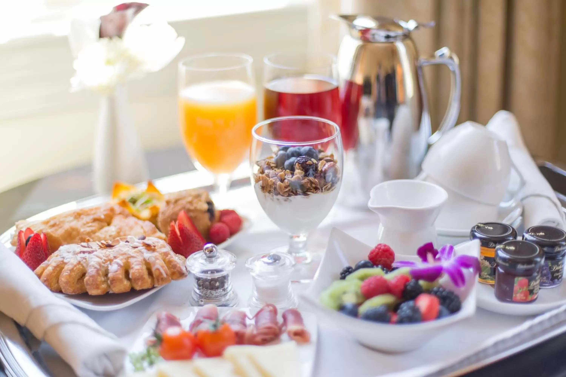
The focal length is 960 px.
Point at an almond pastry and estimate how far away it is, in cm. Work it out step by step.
Position in the image: (112, 266)
Edge pixels: (35, 272), (184, 260)
Size in the image = √((184 - 35)² + (272 - 260)²) = 149 px
Actual size ≈ 12.5 cm
Depth = focal length · actual size / size in the image = 960 · 12.5 / 149 = 80.5 cm
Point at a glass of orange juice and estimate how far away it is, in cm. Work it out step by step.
Position in the image: (217, 111)
Edge pixels: (216, 53), (221, 196)
Size in the image = √((221 - 216)² + (196 - 53)²) = 143 px
Actual size ≈ 14.7 cm
Depth = focal length · actual size / size in the image = 960 · 14.7 / 143 = 98.7 cm
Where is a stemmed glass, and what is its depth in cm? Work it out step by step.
Position in the image: (297, 180)
Edge pixels: (294, 117), (302, 282)
Size in the image = √((302 - 294)² + (282 - 117)²) = 165 px
Actual size ≈ 14.4 cm
Depth = focal length · actual size / size in the image = 960 · 14.4 / 165 = 83.8 cm
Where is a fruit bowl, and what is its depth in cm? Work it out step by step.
Position in the image: (376, 330)
Edge pixels: (317, 276), (470, 316)
Size in the image = √((470 - 317)² + (316 - 276)²) = 158 px
Actual size ≈ 12.0 cm
Depth = focal length · actual size / size in the image = 960 · 12.0 / 158 = 72.9 cm
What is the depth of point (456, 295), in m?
0.741
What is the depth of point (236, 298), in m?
0.820
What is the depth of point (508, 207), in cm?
93.7
